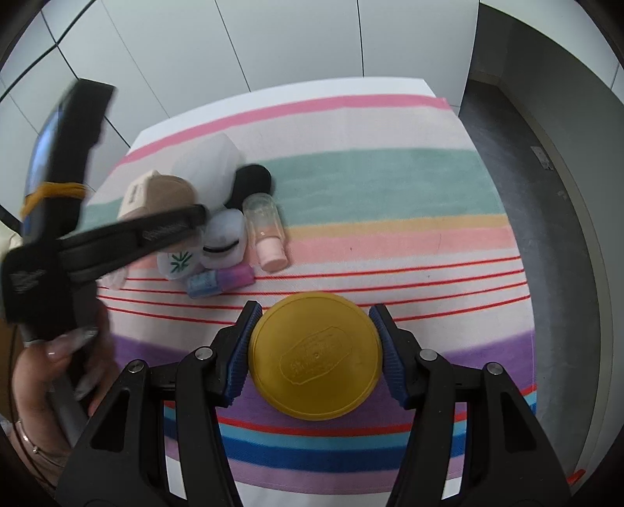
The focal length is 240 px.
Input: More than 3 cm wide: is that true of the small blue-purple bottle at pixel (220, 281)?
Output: No
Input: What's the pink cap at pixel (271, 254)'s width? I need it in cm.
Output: 2.1 cm wide.
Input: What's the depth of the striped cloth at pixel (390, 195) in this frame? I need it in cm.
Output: Estimated at 20.1 cm.
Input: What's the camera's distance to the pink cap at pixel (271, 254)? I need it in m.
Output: Estimated at 0.179 m.
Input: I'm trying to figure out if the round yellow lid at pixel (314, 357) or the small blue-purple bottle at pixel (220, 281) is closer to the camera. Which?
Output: Going with the round yellow lid.
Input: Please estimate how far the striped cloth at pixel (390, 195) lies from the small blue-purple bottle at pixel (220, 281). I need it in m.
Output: That's roughly 0.159 m.
